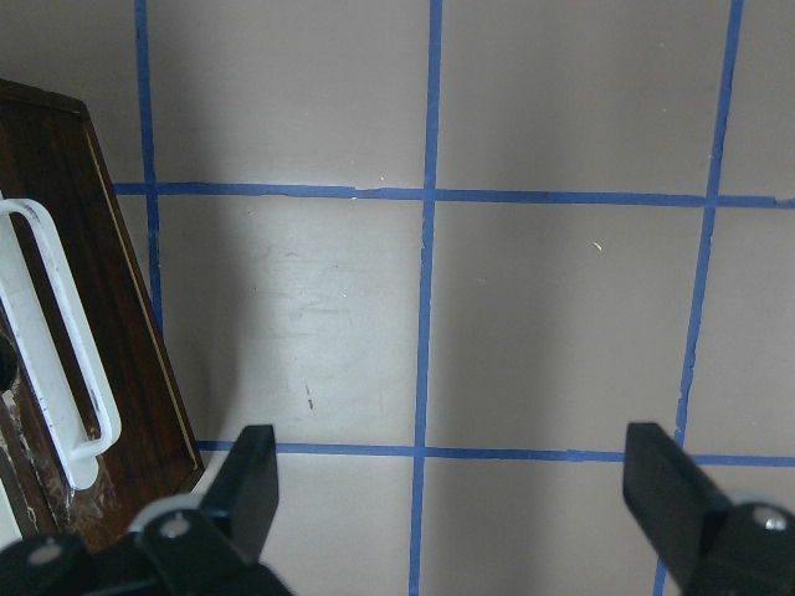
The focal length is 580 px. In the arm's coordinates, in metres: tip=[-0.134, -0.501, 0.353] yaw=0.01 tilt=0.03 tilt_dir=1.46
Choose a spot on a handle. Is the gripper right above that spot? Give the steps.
Handle: pixel (78, 452)
Where the gripper would land: (428, 269)
Offset right in the image ≈ -0.224 m
Offset up in the image ≈ -0.091 m
Image right, in the arm's axes = (cos(yaw), sin(yaw)) = (cos(0.01), sin(0.01)) = (1.000, 0.010)
Image up, in the arm's axes = (-sin(yaw), cos(yaw)) = (-0.010, 1.000)
Move = offset right × image right + offset up × image up = -0.224 × (1.000, 0.010) + (-0.091) × (-0.010, 1.000) = (-0.223, -0.093) m
Target = tip + move = (-0.134, -0.501) + (-0.223, -0.093) = (-0.357, -0.594) m
Length of the move = √((-0.223)² + (-0.093)²) = 0.242 m
Lined up (within 0.02 m)? 0.242 ≥ 0.02, so no
